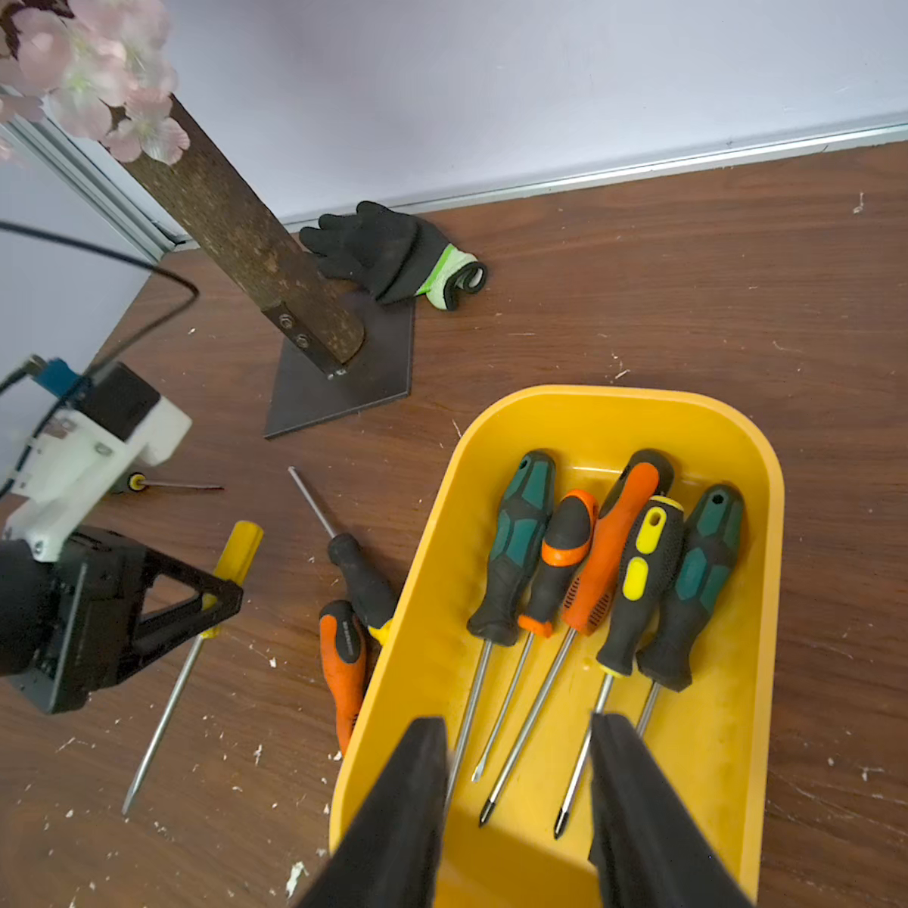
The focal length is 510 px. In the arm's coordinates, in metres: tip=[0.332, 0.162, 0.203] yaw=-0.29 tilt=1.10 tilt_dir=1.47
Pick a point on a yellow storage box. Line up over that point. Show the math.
Yellow storage box: at (763, 503)
Where the gripper would land: (632, 799)
Offset right in the picture ≈ 0.081 m
Offset up in the picture ≈ 0.105 m
Picture right, in the arm's axes = (cos(yaw), sin(yaw)) = (cos(-0.29), sin(-0.29)) = (0.958, -0.286)
Picture up, in the arm's axes = (-sin(yaw), cos(yaw)) = (0.286, 0.958)
Move = offset right · picture right + offset up · picture up = 0.081 · (0.958, -0.286) + 0.105 · (0.286, 0.958) = (0.108, 0.077) m
Goal = tip + move = (0.332, 0.162) + (0.108, 0.077) = (0.440, 0.239) m
Length of the move = √(0.108² + 0.077²) = 0.133 m
Already lined up (within 0.02 m)? 0.133 ≥ 0.02, so no
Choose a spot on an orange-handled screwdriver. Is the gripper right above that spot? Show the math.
Orange-handled screwdriver: at (341, 655)
Where the gripper would land: (632, 799)
Offset right in the picture ≈ -0.158 m
Offset up in the picture ≈ 0.068 m
Picture right, in the arm's axes = (cos(yaw), sin(yaw)) = (cos(-0.29), sin(-0.29)) = (0.958, -0.286)
Picture up, in the arm's axes = (-sin(yaw), cos(yaw)) = (0.286, 0.958)
Move = offset right · picture right + offset up · picture up = -0.158 · (0.958, -0.286) + 0.068 · (0.286, 0.958) = (-0.132, 0.110) m
Goal = tip + move = (0.332, 0.162) + (-0.132, 0.110) = (0.200, 0.272) m
Length of the move = √((-0.132)² + 0.110²) = 0.172 m
Lined up (within 0.02 m)? 0.172 ≥ 0.02, so no
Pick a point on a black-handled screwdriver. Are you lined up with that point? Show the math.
Black-handled screwdriver: at (362, 578)
Where the gripper would land: (632, 799)
Offset right in the picture ≈ -0.153 m
Offset up in the picture ≈ 0.113 m
Picture right, in the arm's axes = (cos(yaw), sin(yaw)) = (cos(-0.29), sin(-0.29)) = (0.958, -0.286)
Picture up, in the arm's axes = (-sin(yaw), cos(yaw)) = (0.286, 0.958)
Move = offset right · picture right + offset up · picture up = -0.153 · (0.958, -0.286) + 0.113 · (0.286, 0.958) = (-0.114, 0.152) m
Goal = tip + move = (0.332, 0.162) + (-0.114, 0.152) = (0.218, 0.314) m
Length of the move = √((-0.114)² + 0.152²) = 0.190 m
Lined up (within 0.02 m)? 0.190 ≥ 0.02, so no
